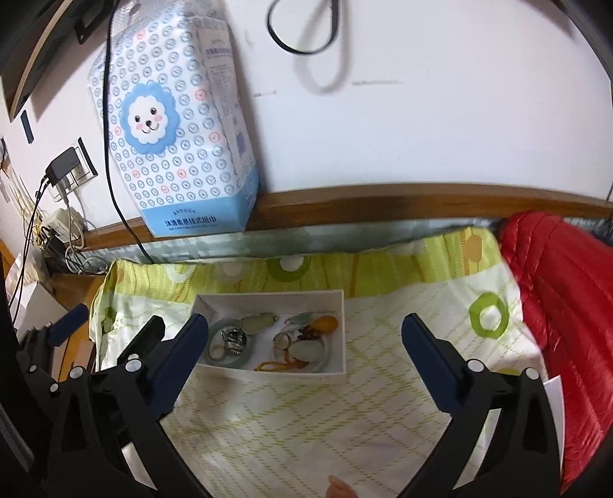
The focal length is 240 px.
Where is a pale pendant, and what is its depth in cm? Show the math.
Location: (258, 322)
Edge pixels: (242, 328), (276, 314)
Apparent size = sqrt((276 - 242)^2 + (328 - 314)^2) = 37 px
Real size ≈ 4.6 cm
Depth = focal length * real size / apparent size = 240 * 4.6 / 37 = 29.8 cm
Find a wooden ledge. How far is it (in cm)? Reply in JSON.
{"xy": [422, 197], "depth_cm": 25.5}
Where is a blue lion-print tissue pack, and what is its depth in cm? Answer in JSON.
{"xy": [172, 126], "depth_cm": 17.1}
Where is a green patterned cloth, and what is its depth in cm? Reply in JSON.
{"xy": [299, 414], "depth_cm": 20.0}
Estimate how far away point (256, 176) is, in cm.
28.4
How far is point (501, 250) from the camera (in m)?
0.258
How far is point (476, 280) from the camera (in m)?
0.242
